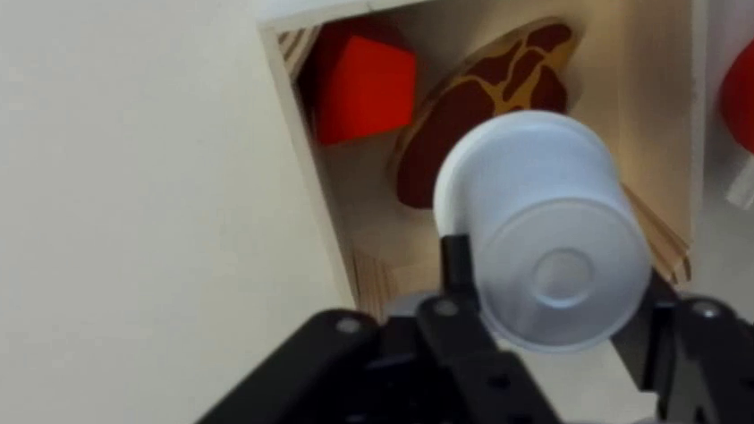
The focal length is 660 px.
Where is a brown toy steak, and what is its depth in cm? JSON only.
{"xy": [503, 80], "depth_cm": 25.0}
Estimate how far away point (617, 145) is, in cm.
28.5
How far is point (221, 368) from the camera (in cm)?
30.9
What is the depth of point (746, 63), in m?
0.265
